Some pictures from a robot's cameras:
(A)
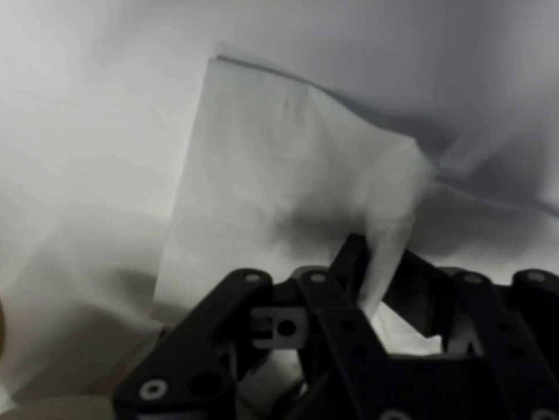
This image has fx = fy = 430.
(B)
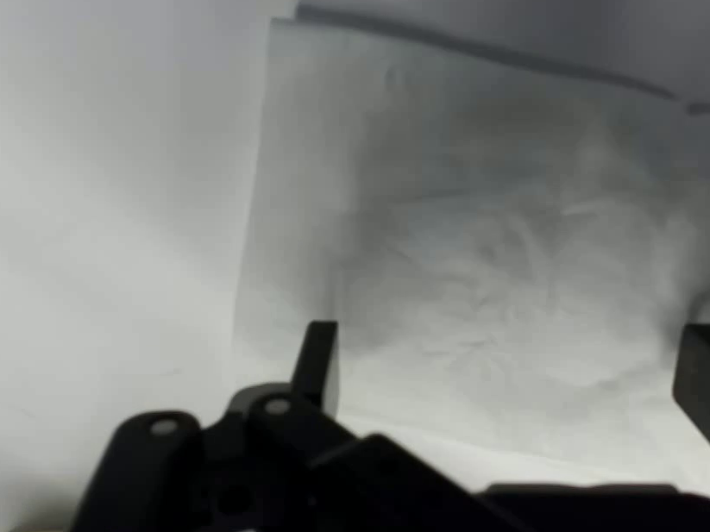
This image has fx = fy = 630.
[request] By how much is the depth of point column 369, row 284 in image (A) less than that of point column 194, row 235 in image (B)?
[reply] 5.4 cm
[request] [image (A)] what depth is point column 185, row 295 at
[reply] 17.7 cm
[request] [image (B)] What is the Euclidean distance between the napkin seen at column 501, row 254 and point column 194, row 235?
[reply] 8.4 cm
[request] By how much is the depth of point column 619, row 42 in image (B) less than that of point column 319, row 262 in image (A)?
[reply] 3.0 cm
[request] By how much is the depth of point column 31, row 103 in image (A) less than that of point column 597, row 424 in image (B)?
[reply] 2.7 cm
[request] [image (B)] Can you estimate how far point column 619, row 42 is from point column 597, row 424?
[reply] 10.4 cm
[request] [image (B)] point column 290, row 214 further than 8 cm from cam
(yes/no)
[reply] yes
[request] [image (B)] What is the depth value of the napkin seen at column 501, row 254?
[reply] 16.3 cm
